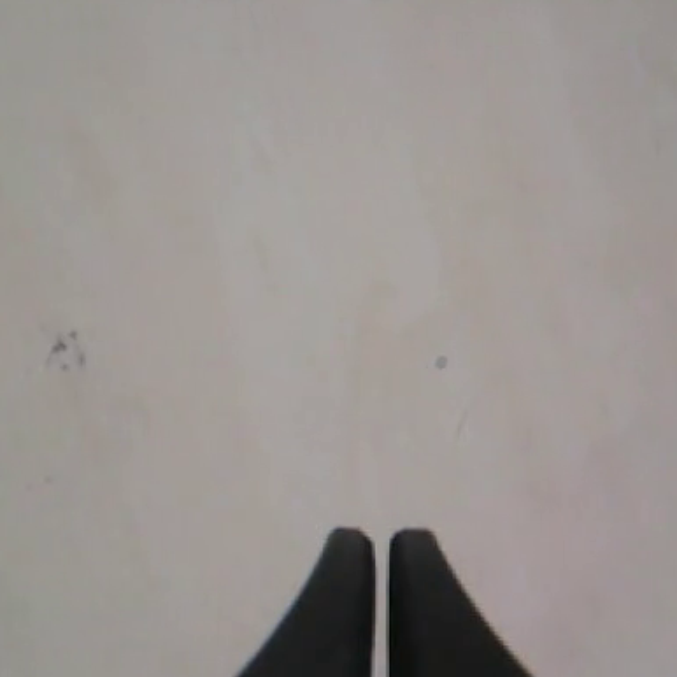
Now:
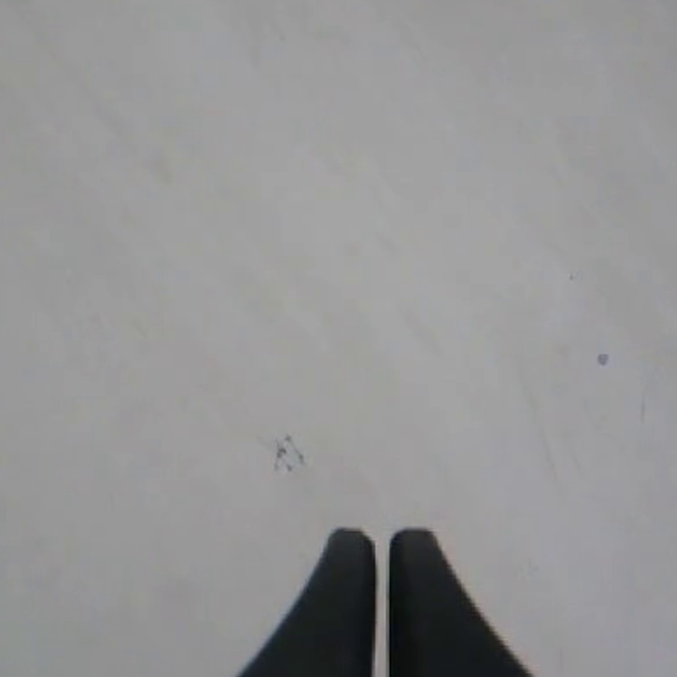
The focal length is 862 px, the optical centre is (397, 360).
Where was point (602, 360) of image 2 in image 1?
[439, 363]
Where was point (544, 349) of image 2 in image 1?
[388, 334]
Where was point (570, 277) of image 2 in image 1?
[442, 269]
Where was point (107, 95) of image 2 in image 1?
out of view
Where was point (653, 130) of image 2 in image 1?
[577, 149]
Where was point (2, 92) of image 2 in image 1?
out of view
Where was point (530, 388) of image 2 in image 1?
[359, 369]
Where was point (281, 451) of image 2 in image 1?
[60, 347]
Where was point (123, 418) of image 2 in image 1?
out of view
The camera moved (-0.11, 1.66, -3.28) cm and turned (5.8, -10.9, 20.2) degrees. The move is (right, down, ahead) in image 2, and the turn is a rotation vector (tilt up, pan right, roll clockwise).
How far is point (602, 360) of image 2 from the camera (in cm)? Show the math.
Same point in image 1: (439, 363)
Lens distortion: small
Corrected for the turn = (439, 363) rotated by (-5.8, 10.9, -20.2) degrees = (618, 406)
Parallax in y = 406 - 360 = 46 px
Pixels from centre = 406 - 360 = 46 px
Depth = (focal length * move down - pixels from centre * move ahead) / parallax = (862 * 1.66 - 46 * (-3.28)) / 46 = (1430.92 - (-150.88)) / 46 = 1581.8 / 46 = 34.4 cm
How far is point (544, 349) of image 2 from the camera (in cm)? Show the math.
Same point in image 1: (388, 334)
Lens distortion: small
Corrected for the turn = (388, 334) rotated by (-5.8, 10.9, -20.2) degrees = (557, 396)
Parallax in y = 396 - 349 = 47 px
Pixels from centre = 396 - 360 = 36 px
Depth = (focal length * move down - pixels from centre * move ahead) / parallax = (862 * 1.66 - 36 * (-3.28)) / 47 = (1430.92 - (-118.08)) / 47 = 1549 / 47 = 33.0 cm
